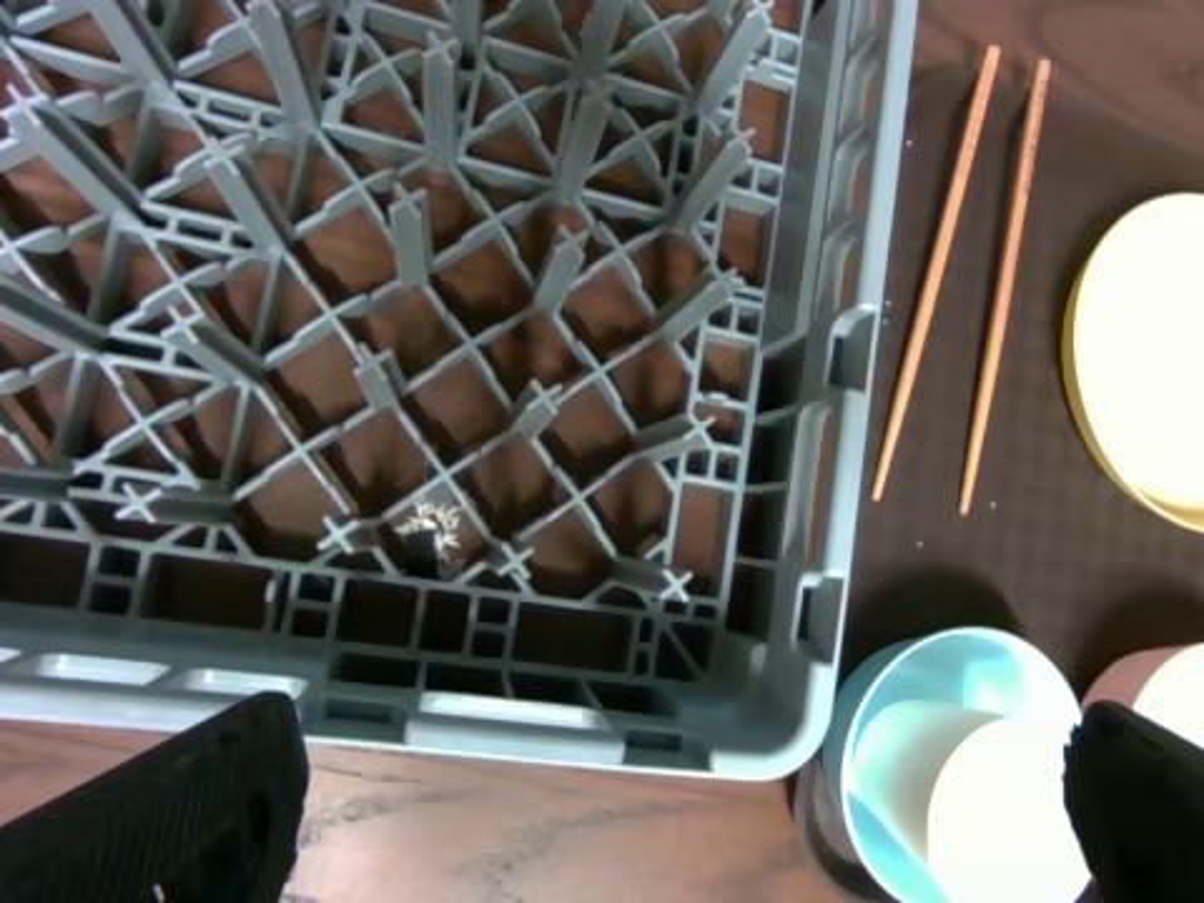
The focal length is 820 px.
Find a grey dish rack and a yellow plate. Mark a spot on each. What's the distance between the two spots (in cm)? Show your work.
Grey dish rack: at (106, 598), depth ≈ 29.0 cm
Yellow plate: at (1197, 337), depth ≈ 45.2 cm
Difference in the image plane ≈ 50.7 cm
Depth difference = 45.2 − 29.0 = 16.2 cm
Distance = √(difference in the image plane² + depth difference²) = √(50.7² + 16.2²) = 53.2 cm
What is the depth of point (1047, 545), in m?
0.417
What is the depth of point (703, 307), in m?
0.307
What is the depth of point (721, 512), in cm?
36.3
